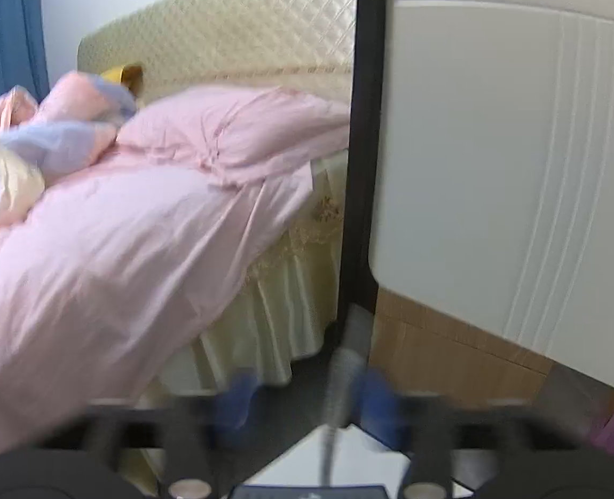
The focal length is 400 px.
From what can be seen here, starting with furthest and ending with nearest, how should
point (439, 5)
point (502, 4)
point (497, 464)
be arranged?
point (439, 5) > point (502, 4) > point (497, 464)

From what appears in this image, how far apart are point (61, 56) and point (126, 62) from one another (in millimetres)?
1314

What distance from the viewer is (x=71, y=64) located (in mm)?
2120

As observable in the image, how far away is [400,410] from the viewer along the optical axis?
0.296 ft

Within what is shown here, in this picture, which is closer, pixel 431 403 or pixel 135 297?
pixel 431 403

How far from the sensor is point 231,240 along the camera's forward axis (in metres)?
0.626

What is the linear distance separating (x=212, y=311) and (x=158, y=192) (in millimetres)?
217

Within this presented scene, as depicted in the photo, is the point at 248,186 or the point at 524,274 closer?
the point at 524,274

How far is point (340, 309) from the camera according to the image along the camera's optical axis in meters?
0.366

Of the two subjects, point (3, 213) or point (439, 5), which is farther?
point (3, 213)

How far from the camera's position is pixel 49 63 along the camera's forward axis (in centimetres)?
235.7

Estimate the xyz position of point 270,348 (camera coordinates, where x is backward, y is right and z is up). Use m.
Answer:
(-0.758, -0.071, -0.192)

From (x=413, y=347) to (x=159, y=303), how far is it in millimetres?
502

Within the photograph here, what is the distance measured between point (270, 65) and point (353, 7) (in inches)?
12.05

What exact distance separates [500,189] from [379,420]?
0.690 feet

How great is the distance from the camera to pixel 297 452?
38.7cm

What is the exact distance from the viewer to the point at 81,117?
1.018 m

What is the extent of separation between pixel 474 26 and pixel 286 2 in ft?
3.008

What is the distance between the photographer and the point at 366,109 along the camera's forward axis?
293 mm

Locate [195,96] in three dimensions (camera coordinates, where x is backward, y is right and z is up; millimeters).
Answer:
(-878, -265, 368)

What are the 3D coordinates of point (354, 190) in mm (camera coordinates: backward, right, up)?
(-321, 38, 48)

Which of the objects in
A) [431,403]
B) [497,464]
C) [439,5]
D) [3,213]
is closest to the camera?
[497,464]

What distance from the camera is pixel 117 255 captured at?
497mm
